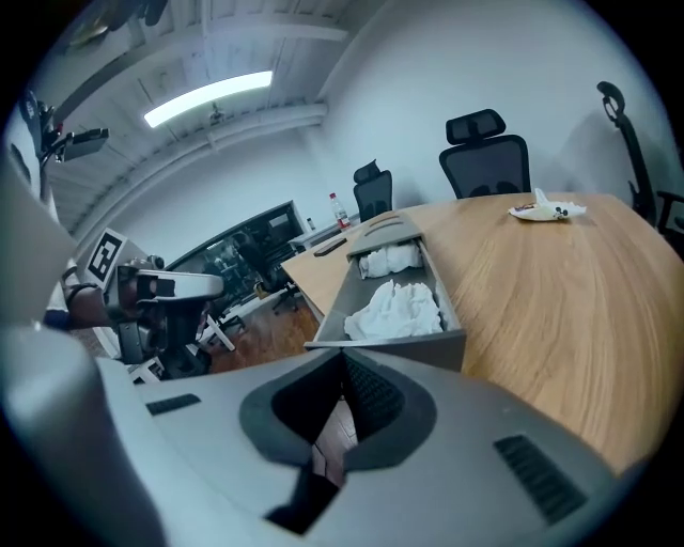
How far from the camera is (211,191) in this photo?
1.978 m

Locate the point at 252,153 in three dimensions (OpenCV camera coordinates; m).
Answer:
(-1.466, -1.933, 2.114)

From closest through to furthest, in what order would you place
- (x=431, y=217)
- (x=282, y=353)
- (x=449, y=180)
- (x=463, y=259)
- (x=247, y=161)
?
(x=463, y=259) < (x=431, y=217) < (x=449, y=180) < (x=282, y=353) < (x=247, y=161)

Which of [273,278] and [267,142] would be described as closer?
[273,278]

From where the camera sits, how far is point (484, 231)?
27.7 cm

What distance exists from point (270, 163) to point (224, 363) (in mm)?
2966

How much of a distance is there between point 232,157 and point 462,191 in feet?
10.085

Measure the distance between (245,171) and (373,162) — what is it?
2.084 m

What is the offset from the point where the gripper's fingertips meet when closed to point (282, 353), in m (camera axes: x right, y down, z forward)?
(-0.544, 0.717, 1.253)

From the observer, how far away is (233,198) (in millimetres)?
2164

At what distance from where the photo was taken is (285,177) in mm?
2443

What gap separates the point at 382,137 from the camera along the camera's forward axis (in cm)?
152.2

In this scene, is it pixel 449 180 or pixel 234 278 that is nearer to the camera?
pixel 449 180

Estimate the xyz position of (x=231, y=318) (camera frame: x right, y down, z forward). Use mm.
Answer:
(-1788, 784, 2262)

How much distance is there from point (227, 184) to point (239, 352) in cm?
245.2

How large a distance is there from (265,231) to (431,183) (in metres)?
2.505

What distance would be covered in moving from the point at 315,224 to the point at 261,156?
151.5 centimetres

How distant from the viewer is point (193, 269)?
2.137m

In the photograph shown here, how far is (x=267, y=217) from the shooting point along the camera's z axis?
8.296 ft

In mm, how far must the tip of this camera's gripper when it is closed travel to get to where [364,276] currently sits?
161

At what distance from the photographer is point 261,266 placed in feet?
5.941

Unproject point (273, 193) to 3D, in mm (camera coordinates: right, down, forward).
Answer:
(-1144, -1276, 2421)

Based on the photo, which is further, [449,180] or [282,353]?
[282,353]

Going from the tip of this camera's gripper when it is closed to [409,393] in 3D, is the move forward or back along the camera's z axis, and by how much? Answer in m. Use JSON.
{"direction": "back", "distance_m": 0.052}

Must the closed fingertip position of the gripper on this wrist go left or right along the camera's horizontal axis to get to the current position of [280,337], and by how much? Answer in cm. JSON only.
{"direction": "left", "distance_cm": 64.9}

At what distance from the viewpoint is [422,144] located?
4.060 feet

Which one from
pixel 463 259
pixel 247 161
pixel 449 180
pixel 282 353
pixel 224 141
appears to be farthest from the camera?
pixel 247 161
